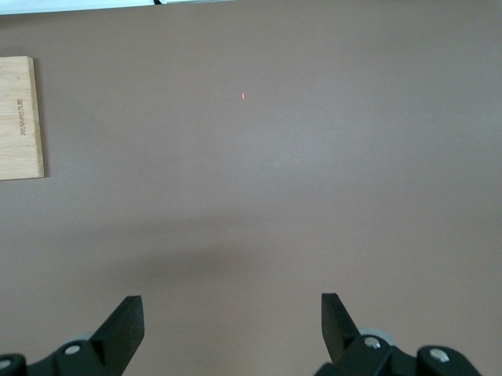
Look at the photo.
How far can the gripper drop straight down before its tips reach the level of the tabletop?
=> About 0.460 m.
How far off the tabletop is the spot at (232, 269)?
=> About 0.000 m.
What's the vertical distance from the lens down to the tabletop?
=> About 0.621 m.
